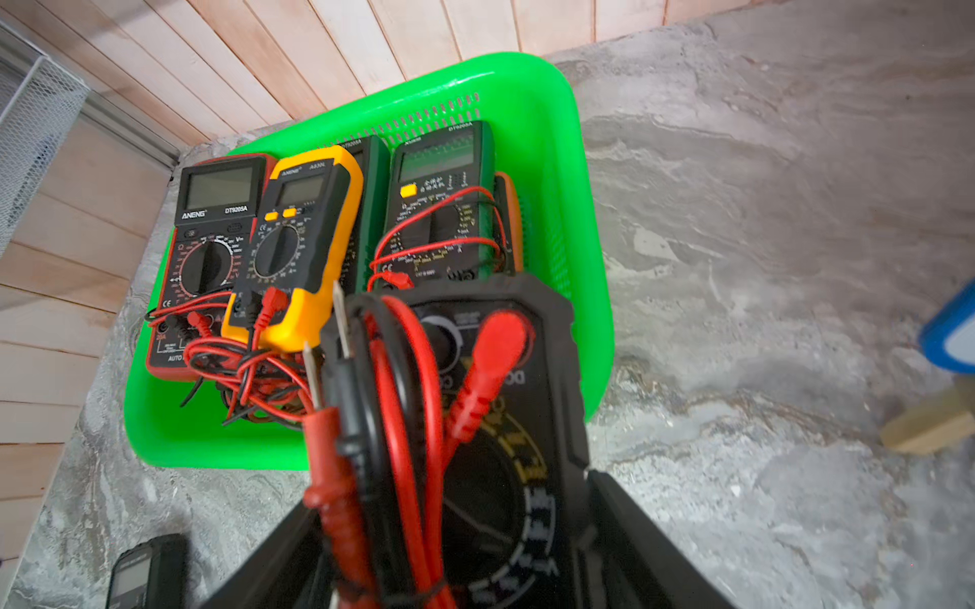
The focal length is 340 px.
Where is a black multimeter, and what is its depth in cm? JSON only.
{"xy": [150, 567], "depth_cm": 30.6}
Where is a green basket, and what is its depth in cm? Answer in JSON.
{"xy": [509, 90], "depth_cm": 25.8}
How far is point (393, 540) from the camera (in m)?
0.065
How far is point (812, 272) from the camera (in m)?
0.232
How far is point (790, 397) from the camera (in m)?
0.216
